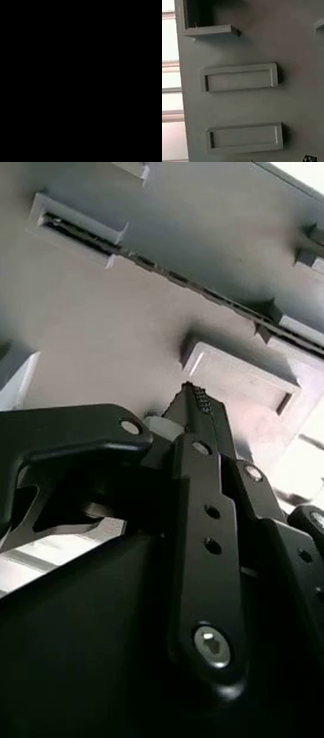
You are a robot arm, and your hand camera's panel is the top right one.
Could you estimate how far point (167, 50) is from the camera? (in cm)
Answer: Estimated at 25.6 centimeters.
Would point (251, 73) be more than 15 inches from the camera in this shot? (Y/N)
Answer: N.
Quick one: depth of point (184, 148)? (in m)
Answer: I'd say 0.262 meters.
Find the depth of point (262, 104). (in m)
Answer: Estimated at 0.246 meters.
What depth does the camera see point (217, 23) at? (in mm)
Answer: About 243 millimeters from the camera.
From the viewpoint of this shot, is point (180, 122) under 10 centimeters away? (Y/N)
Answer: N.
